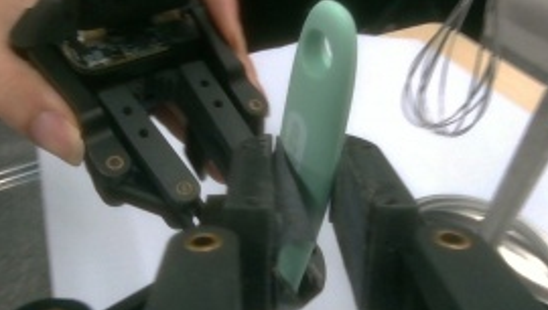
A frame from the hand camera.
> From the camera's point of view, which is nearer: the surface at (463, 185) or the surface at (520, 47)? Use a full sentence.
Of the surface at (463, 185) and the surface at (520, 47), the one in front from the camera's view is the surface at (463, 185).
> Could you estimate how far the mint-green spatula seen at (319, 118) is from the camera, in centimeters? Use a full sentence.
The camera is separated from the mint-green spatula seen at (319, 118) by 9.2 cm.
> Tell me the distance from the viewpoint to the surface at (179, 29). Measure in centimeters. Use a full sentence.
Measured from the camera, the surface at (179, 29) is 17.7 cm away.
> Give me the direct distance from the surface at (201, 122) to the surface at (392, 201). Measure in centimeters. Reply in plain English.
Straight-line distance, the surface at (201, 122) to the surface at (392, 201): 11.1 cm.
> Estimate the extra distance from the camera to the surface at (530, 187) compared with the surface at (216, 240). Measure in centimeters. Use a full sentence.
Relative to the surface at (216, 240), the surface at (530, 187) is further back by 20.2 cm.
